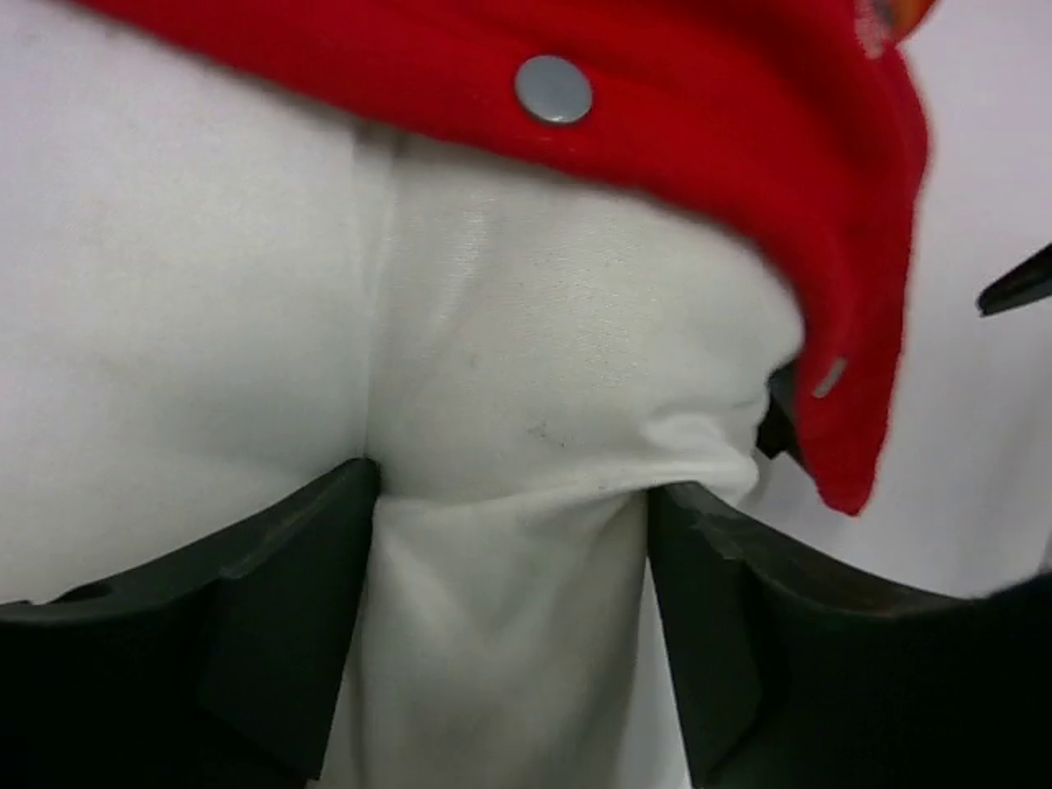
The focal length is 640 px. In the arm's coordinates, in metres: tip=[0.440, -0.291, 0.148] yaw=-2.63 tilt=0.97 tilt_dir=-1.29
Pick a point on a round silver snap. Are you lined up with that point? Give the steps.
Round silver snap: pixel (554, 86)
Where the gripper would land, going straight down: (506, 474)
Gap right in the image ≈ 0.002 m
Gap up in the image ≈ 0.080 m
Image right, in the arm's axes = (cos(yaw), sin(yaw)) = (cos(-2.63), sin(-2.63)) = (-0.872, -0.490)
Image up, in the arm's axes = (-sin(yaw), cos(yaw)) = (0.490, -0.872)
Move = gap right · image right + gap up · image up = 0.002 · (-0.872, -0.490) + 0.080 · (0.490, -0.872) = (0.037, -0.071) m
Goal = tip + move = (0.440, -0.291) + (0.037, -0.071) = (0.477, -0.362) m
Length of the move = √(0.037² + (-0.071)²) = 0.080 m
Lined up (within 0.02 m)? 0.080 ≥ 0.02, so no
